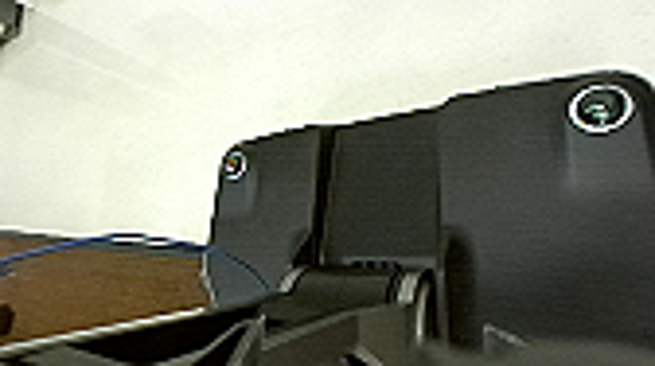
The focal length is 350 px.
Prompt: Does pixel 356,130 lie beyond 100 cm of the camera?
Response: nope

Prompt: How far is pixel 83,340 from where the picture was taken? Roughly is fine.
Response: Pixel 83,340 appears at a camera distance of 17 cm.

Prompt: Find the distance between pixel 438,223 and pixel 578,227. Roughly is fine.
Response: The direct distance between pixel 438,223 and pixel 578,227 works out to 15 cm.

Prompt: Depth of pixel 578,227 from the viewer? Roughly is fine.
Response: The depth of pixel 578,227 is 38 cm.

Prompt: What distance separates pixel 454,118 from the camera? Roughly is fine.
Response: Relative to the camera, pixel 454,118 sits at a depth of 46 cm.

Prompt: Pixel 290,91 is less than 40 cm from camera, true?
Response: nope

